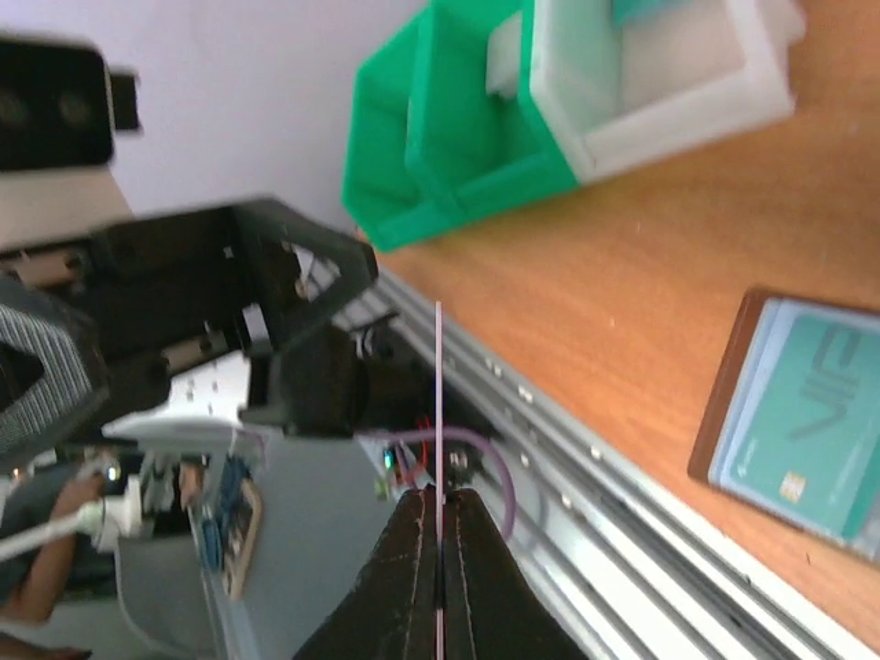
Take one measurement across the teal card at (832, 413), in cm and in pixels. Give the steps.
Physical size ≈ 8.7 cm
Endpoints: (789, 513), (869, 328)
Size in the image = sqrt((869 - 789)^2 + (513 - 328)^2) = 202 px
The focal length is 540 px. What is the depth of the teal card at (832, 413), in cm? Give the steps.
Distance from the camera = focal length * physical size / size in the image = 540 * 8.7 / 202 = 23.3 cm
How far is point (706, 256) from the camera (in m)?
0.298
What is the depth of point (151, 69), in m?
0.537
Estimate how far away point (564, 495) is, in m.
0.348
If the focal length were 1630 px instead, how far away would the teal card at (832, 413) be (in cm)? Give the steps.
Distance from the camera = focal length * physical size / size in the image = 1630 * 8.7 / 202 = 70.2 cm
